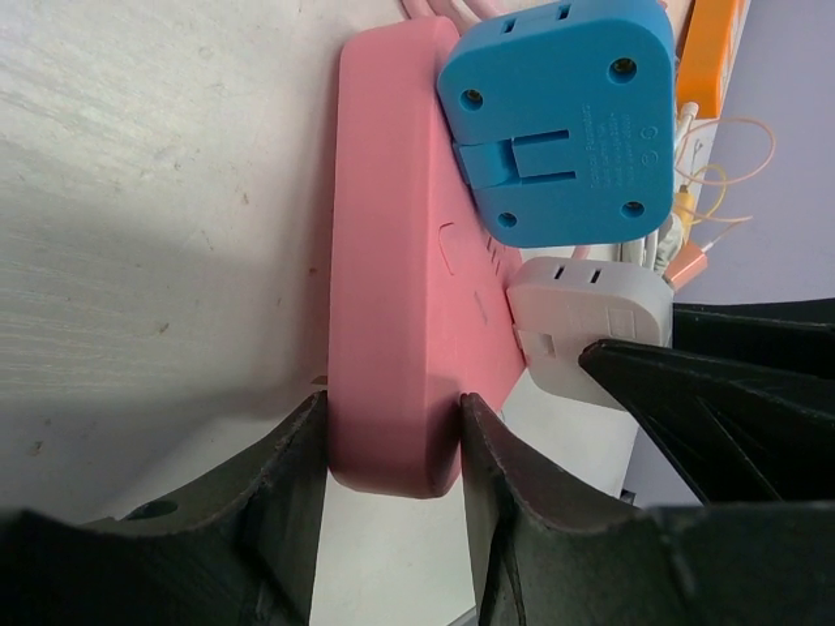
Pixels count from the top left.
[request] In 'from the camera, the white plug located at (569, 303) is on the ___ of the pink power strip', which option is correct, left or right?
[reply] Right
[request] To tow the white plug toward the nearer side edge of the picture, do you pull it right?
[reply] Yes
